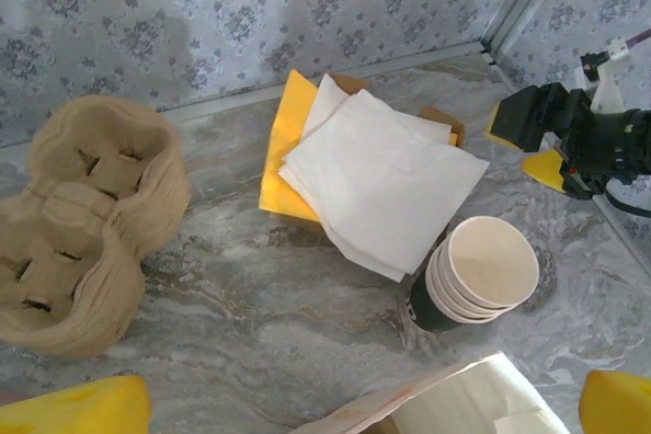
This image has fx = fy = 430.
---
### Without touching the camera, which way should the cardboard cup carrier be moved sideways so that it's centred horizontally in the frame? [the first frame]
right

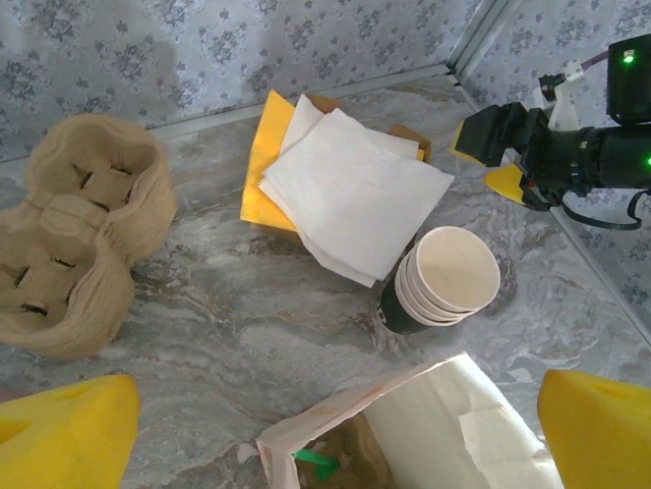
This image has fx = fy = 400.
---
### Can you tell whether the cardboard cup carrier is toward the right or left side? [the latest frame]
left

